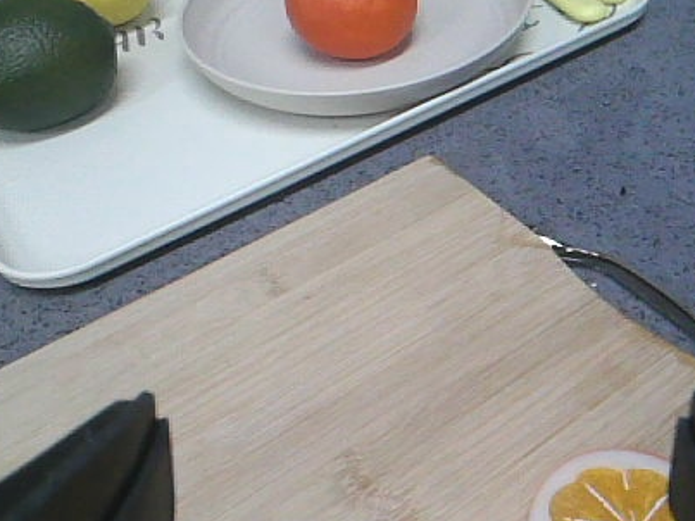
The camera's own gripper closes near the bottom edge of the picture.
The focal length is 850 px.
How far would the fingers have to move in a straight line to touch the tray at <66, 204> in inches?
12.8 inches
sideways offset the plate at <242, 43> vs gripper
I need it in inches.
Left: 3.8 inches
What's the remaining forward stroke to the plate at <242, 43> in inches?
16.0 inches
